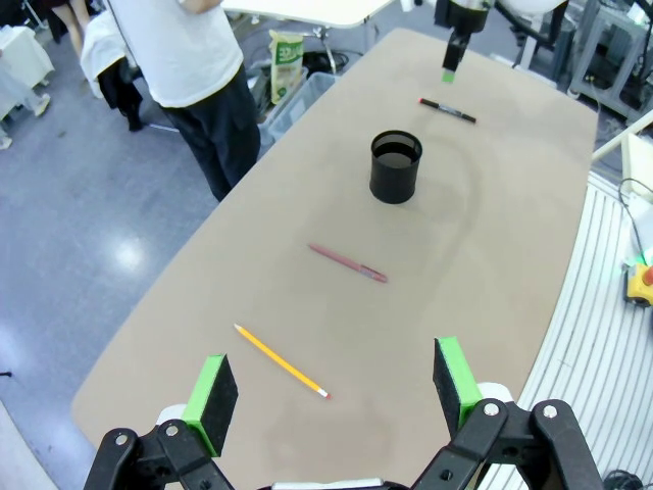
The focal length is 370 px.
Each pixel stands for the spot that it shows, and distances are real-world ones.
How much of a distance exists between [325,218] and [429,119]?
322 mm

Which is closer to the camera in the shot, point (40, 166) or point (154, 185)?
point (154, 185)

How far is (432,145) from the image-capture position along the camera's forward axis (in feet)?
2.279

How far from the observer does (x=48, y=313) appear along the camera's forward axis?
1.625 meters

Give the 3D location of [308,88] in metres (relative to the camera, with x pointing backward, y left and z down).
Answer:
(-1.986, 0.106, -0.937)

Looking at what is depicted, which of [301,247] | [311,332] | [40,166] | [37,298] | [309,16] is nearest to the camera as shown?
[311,332]

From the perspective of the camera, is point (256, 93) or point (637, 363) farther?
point (256, 93)

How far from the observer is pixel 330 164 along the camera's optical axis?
2.262 feet

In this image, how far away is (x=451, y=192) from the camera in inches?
25.28

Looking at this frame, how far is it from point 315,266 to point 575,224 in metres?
0.498

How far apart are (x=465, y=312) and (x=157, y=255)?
1.597 meters

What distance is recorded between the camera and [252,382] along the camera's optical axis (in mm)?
521

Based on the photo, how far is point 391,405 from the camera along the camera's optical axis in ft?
1.612

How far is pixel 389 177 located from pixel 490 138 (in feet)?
0.963

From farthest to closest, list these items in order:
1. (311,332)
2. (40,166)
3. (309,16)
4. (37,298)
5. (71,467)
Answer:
(40,166), (37,298), (71,467), (309,16), (311,332)

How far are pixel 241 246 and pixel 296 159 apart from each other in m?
0.205

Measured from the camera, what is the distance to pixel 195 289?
1.956ft

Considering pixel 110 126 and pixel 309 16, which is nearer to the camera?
pixel 309 16

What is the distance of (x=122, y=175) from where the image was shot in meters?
1.999

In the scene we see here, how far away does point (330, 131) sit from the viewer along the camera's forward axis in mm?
729

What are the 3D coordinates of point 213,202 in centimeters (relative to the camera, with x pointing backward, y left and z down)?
(-184.3, 58.5, -25.3)

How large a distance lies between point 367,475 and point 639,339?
675mm

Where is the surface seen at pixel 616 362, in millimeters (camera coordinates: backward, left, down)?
(-590, -616, 236)
